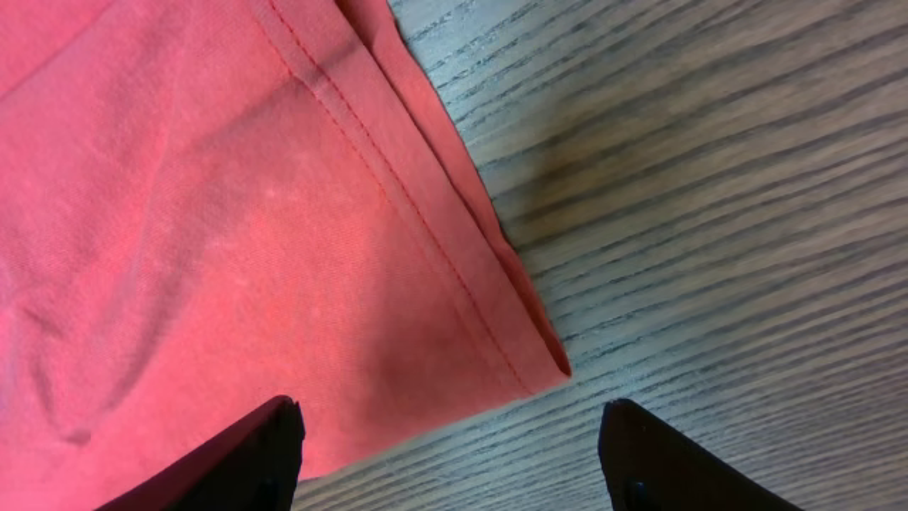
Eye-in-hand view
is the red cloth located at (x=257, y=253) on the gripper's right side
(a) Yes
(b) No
b

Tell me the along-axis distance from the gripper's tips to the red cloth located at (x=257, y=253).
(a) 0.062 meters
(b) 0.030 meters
a

